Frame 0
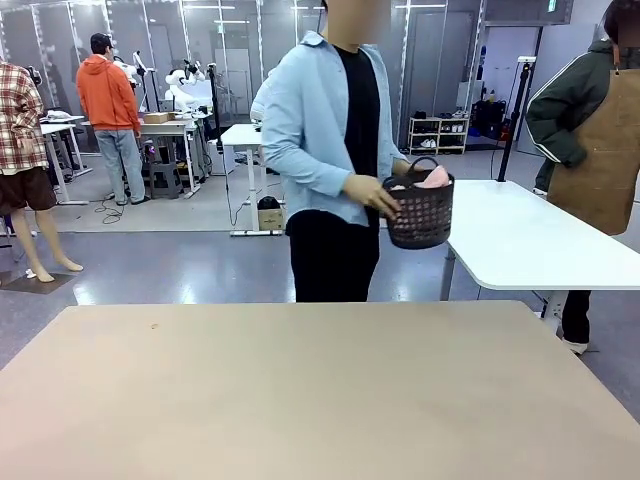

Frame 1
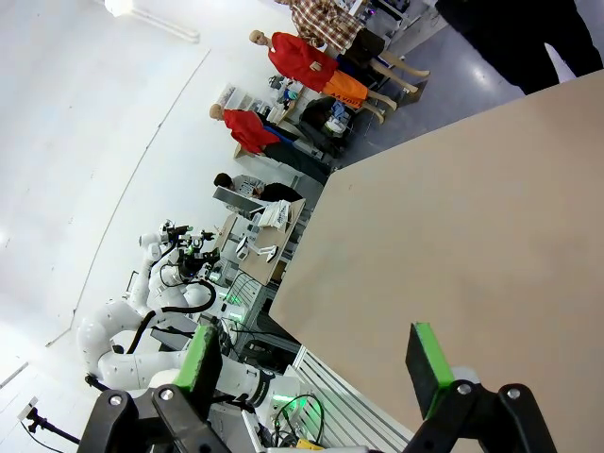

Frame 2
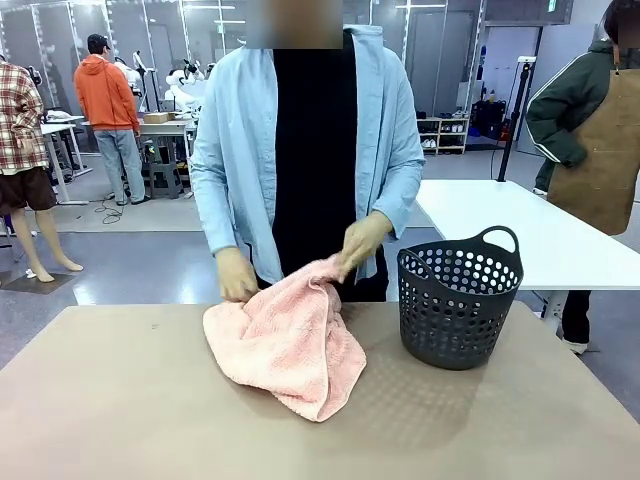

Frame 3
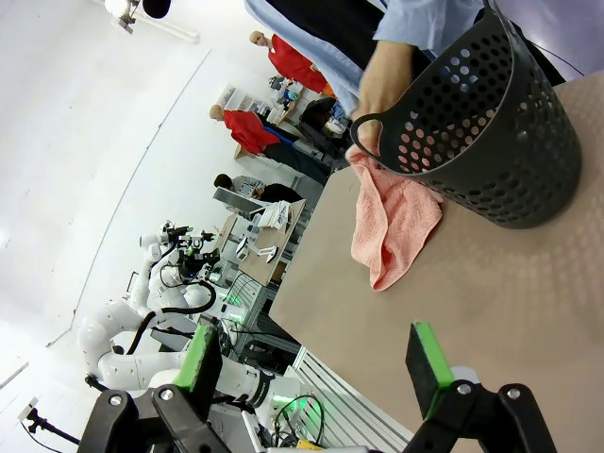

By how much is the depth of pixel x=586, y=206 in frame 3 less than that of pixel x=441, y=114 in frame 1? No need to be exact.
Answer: 7 ft
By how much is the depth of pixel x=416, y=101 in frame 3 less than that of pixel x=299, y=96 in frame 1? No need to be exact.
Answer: 10 ft
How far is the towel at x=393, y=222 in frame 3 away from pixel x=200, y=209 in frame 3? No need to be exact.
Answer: 10 ft
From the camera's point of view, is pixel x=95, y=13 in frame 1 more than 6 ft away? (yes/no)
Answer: yes
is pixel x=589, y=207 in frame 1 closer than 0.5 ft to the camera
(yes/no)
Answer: no
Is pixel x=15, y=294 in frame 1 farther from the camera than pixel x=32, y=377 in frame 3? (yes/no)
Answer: yes
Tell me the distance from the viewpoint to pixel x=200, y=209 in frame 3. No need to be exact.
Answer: 12 ft
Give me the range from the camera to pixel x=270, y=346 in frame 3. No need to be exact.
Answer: 8 ft
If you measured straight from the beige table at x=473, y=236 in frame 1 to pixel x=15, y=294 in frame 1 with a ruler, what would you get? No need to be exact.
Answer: 14 ft
